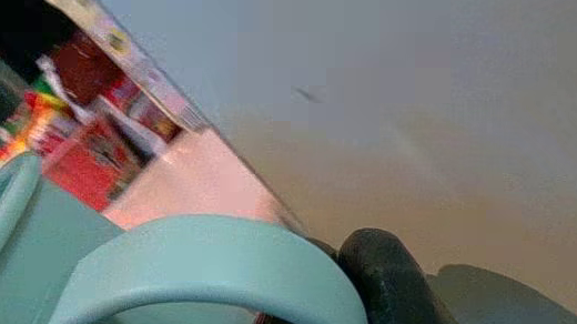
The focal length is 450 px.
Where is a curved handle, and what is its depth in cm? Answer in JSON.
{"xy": [253, 265], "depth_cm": 6.1}
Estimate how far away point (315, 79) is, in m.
0.112
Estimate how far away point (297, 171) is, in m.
0.128
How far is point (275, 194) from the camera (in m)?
0.133
